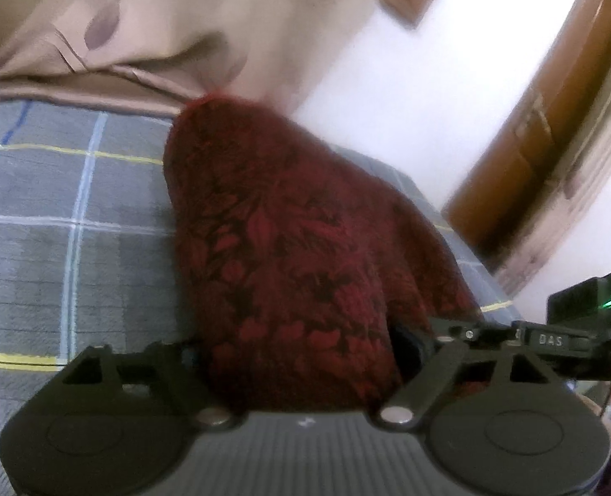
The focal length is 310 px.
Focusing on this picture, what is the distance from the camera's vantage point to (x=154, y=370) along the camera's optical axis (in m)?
0.08

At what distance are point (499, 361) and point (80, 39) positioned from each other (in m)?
0.53

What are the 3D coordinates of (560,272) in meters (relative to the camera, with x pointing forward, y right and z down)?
(1.165, 1.265, 0.121)

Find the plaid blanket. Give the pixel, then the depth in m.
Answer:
(58, 222), 0.164 m

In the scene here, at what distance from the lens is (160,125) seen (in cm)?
34.1

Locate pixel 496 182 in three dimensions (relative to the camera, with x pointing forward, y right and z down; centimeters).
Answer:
(94.5, 67.9, -23.3)

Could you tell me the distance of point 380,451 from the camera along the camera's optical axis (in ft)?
0.16

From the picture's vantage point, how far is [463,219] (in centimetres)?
101.7

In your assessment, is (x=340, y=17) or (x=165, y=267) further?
(x=340, y=17)

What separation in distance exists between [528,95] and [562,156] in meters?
0.44

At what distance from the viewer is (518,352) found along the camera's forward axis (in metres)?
0.08

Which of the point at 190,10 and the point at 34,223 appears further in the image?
the point at 190,10

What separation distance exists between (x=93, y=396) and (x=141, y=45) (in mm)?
460

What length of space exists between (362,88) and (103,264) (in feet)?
1.87

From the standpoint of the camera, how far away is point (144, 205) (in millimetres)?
224

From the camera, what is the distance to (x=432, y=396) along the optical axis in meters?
0.07

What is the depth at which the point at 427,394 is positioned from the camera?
0.217 feet

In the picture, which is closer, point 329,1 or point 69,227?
point 69,227
